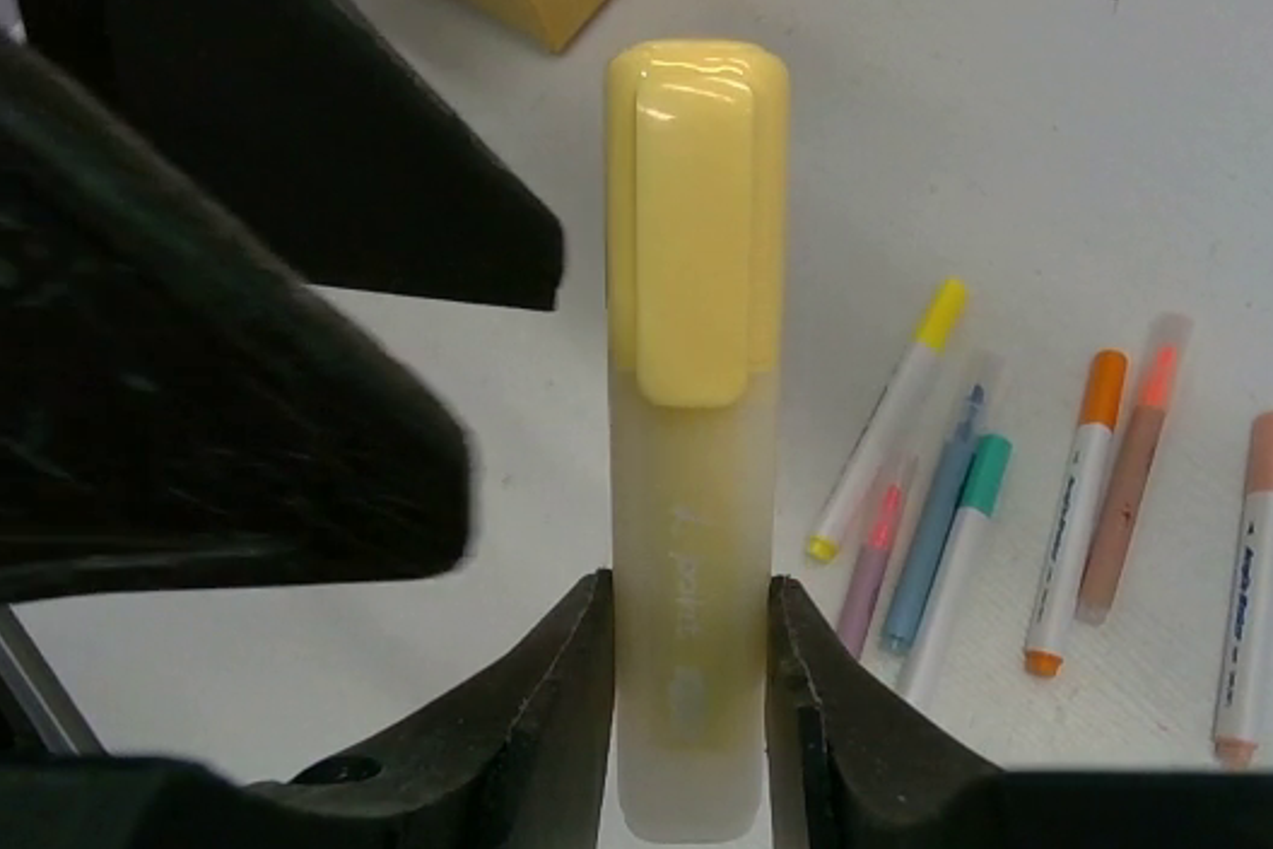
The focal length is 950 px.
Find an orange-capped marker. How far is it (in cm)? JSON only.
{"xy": [1105, 379], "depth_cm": 34.7}
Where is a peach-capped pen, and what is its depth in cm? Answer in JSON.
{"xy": [1170, 336], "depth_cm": 35.2}
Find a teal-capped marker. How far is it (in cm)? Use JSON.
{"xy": [992, 457], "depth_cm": 34.7}
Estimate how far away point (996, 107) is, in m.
0.397
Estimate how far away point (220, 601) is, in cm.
41.1
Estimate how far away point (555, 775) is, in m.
0.096
